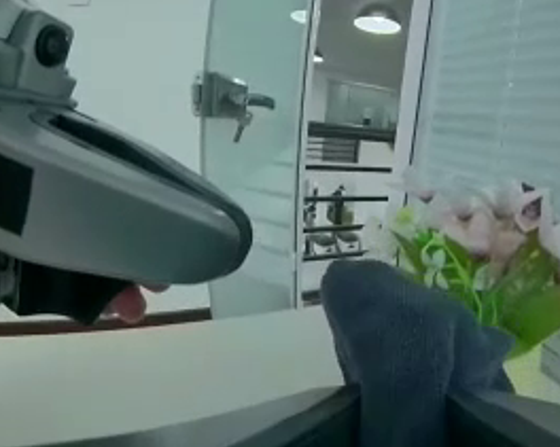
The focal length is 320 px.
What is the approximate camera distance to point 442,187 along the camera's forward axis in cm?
23.7

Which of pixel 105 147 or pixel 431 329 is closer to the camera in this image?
pixel 431 329

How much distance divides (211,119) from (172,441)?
53.2cm

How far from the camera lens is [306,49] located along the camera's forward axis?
1.252 meters

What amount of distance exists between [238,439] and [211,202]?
0.221 ft

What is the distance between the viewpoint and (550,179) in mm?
248

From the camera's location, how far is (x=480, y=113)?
0.344 m

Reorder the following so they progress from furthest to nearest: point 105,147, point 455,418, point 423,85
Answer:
point 423,85
point 105,147
point 455,418

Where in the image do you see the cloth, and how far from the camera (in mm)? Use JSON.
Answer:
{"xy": [393, 363], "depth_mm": 92}

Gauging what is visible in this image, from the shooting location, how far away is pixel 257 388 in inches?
11.16

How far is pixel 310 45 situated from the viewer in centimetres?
125.1

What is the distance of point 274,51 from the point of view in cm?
121.6

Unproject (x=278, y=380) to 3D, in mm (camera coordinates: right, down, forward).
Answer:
(-7, 146, 292)

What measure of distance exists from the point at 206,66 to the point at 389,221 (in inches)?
16.53

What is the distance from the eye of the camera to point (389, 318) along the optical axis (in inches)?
3.88

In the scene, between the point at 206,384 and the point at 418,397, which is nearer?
the point at 418,397

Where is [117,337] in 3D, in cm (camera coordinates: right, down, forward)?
(-18.9, 12.5, 36.4)

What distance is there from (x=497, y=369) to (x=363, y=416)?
0.165ft
